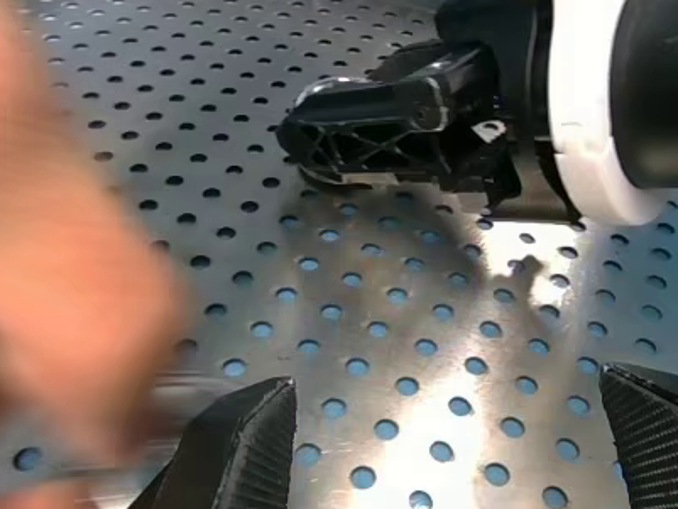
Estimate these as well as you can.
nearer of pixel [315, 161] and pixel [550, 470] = pixel [550, 470]
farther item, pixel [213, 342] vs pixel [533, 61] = pixel [213, 342]
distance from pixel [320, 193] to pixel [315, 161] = 1.0 inches
